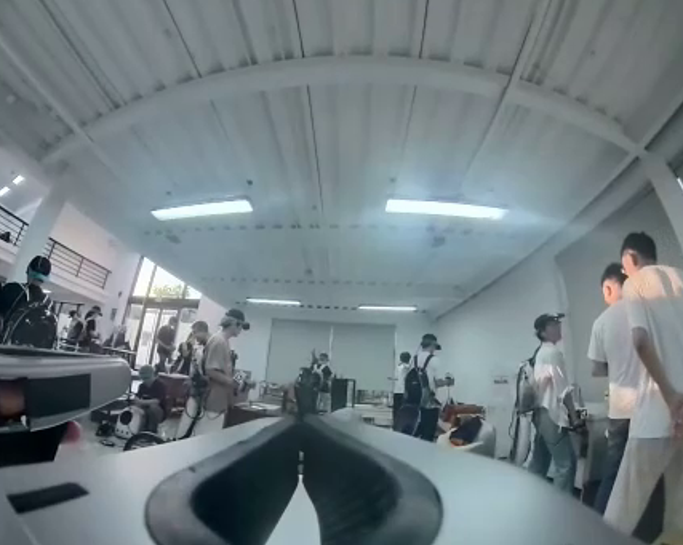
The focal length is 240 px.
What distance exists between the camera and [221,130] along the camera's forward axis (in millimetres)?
1713

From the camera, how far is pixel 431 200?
2.08 meters

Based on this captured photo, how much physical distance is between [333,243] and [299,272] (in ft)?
3.96

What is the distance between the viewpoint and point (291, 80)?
125.4 centimetres

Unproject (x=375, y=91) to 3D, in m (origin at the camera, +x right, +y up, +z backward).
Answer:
(0.265, 1.262, -1.529)

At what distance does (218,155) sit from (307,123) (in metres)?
0.88

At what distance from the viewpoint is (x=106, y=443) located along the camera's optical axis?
1.46 meters

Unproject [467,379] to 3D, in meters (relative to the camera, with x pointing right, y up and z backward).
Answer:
(2.404, -1.924, -4.087)

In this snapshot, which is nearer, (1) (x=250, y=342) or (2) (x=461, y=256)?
(2) (x=461, y=256)

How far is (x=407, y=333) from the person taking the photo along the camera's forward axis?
502.3cm

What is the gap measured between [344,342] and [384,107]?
4217 millimetres

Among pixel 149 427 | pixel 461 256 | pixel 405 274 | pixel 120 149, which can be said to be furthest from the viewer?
pixel 405 274

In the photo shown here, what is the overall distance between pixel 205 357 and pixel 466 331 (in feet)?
14.79

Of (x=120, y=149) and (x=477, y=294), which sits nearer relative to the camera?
(x=120, y=149)

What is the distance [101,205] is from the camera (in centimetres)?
222.5

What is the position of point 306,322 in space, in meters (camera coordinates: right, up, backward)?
(-0.733, -1.045, -4.983)

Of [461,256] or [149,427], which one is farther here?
[461,256]

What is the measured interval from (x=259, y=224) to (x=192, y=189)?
3.050 ft

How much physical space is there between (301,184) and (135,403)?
3280 millimetres

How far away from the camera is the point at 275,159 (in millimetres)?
2056

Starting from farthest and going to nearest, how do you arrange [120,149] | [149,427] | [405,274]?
[405,274], [149,427], [120,149]

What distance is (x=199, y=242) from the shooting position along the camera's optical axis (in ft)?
10.89

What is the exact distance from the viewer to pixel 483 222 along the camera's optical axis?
9.330 ft
